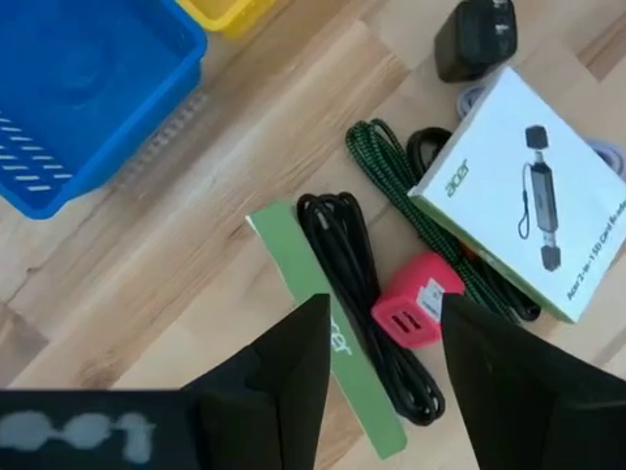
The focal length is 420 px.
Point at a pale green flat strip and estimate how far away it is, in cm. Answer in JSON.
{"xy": [352, 372], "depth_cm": 17.4}
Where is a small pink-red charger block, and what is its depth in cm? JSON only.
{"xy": [417, 303], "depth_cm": 21.2}
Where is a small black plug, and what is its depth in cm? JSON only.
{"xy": [477, 31], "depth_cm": 21.5}
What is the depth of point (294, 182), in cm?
25.2
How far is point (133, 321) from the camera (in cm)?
25.0
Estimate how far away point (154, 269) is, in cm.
24.9
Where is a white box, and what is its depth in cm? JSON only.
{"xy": [528, 189], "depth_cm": 22.0}
